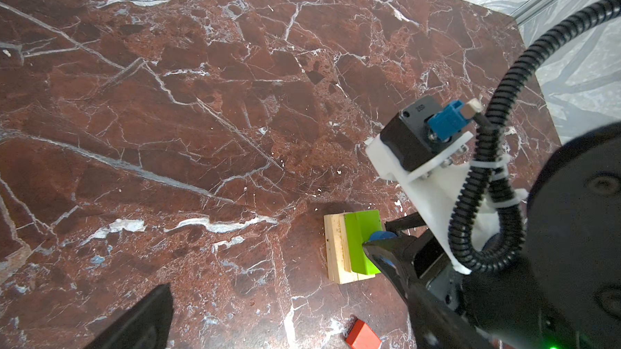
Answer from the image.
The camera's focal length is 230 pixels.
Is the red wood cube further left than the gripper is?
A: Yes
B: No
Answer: B: No
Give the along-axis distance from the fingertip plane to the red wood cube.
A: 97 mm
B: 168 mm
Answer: A: 97 mm
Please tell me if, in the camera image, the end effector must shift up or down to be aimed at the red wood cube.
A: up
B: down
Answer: B: down
